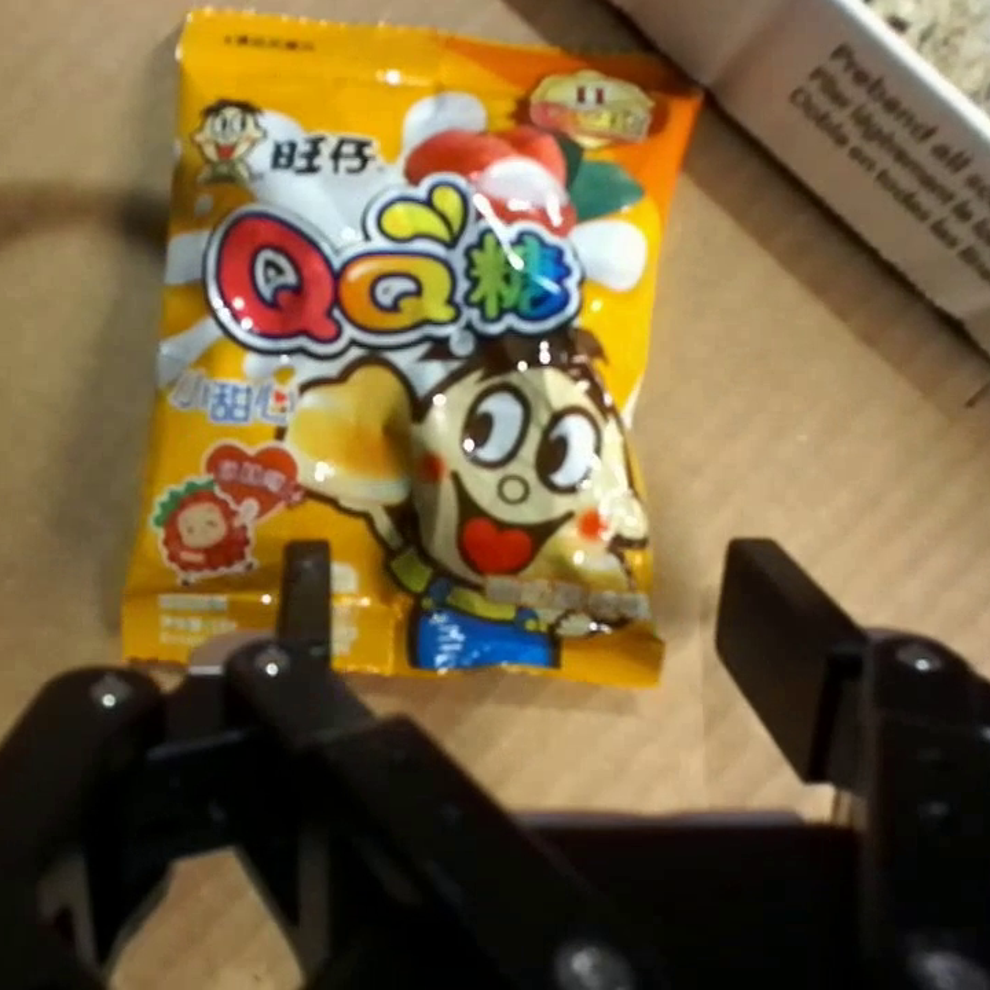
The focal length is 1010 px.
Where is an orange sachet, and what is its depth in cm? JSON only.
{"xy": [414, 366], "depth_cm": 16.0}
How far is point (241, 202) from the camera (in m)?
0.163
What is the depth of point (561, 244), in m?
0.157
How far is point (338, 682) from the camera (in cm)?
11.9
